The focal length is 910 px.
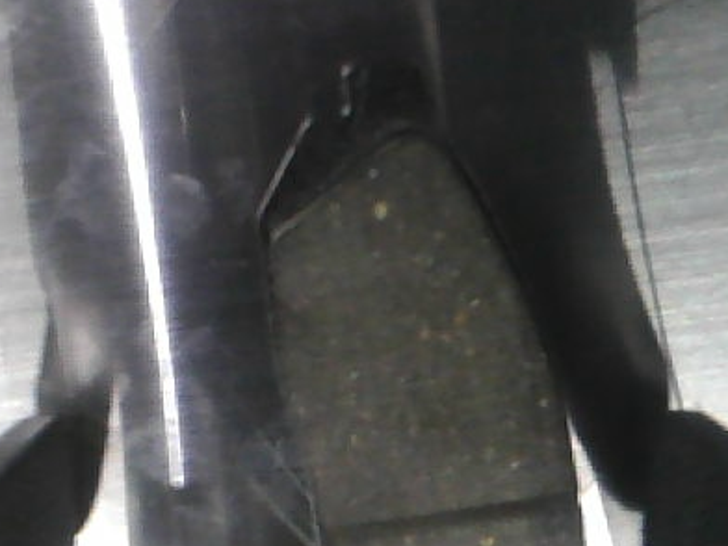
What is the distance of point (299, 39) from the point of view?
4.49 inches

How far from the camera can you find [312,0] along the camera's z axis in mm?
113

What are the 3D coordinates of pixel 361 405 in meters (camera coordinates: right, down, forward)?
(0.000, 0.017, 0.116)

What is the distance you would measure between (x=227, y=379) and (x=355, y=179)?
0.112ft

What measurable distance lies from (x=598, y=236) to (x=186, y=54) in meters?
0.06

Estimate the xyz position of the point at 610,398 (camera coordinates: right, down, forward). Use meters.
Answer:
(0.034, 0.017, 0.128)

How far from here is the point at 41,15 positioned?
113 millimetres

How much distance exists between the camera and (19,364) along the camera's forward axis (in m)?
0.13

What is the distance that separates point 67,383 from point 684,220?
86 mm

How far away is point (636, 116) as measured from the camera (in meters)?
0.12

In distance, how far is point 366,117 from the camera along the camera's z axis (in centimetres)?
11.3

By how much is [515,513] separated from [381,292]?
0.110 ft

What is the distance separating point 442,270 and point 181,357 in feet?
0.12

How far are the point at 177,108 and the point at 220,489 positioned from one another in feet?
0.17

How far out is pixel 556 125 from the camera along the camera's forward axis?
11.9cm

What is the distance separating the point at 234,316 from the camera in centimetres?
12.3

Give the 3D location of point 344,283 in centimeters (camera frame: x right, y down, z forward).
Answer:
(-0.2, 0.1, 11.3)

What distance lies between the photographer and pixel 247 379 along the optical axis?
0.409 ft
